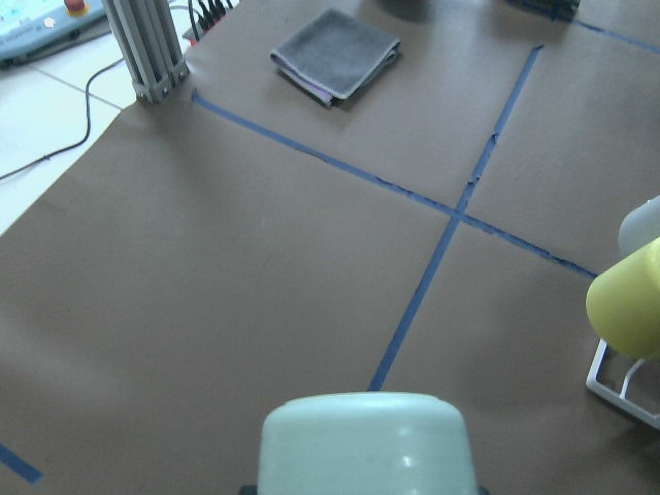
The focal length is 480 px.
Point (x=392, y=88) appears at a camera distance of 0.609 m.
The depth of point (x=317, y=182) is 0.532 m.
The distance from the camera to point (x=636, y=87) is 0.623 m.
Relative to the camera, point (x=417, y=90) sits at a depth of 0.609 m.
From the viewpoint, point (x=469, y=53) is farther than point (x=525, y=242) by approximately 0.145 m.
